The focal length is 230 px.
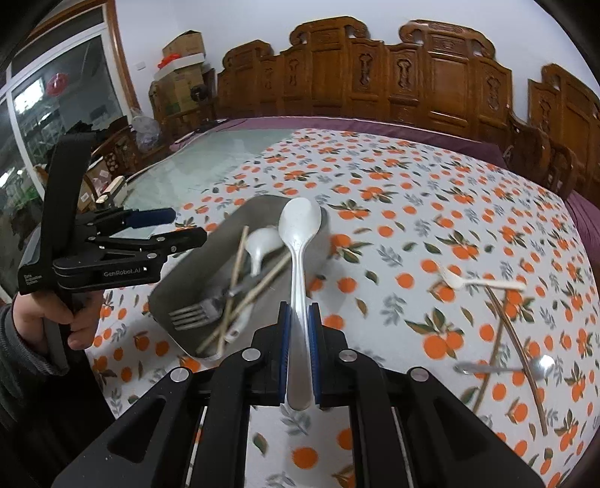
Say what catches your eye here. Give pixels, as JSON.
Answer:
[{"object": "glazed door", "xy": [56, 105]}]

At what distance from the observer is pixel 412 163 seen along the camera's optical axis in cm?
42.8

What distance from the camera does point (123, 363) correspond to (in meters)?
0.204

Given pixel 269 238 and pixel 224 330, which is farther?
pixel 269 238

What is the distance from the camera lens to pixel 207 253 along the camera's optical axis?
26.8 cm

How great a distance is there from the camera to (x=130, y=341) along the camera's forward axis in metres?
0.228

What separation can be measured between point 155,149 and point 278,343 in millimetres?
2022

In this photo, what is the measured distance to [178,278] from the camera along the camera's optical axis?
0.238 meters

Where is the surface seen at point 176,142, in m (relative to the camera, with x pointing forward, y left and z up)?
(1.371, 0.888, 0.804)

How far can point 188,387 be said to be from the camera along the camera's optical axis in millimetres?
61

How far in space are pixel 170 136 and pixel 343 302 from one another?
6.270 ft

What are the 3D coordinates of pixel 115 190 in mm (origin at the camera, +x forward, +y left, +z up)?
(526, 562, 194)

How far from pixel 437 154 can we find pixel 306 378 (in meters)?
0.569

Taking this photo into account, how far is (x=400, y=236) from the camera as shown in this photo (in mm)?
286

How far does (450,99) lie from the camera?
758 mm

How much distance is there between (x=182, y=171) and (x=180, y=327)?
22.62 inches

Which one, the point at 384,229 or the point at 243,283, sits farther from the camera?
the point at 384,229

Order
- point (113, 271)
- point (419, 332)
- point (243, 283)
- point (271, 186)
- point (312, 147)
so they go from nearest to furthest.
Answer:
point (113, 271) → point (419, 332) → point (243, 283) → point (271, 186) → point (312, 147)
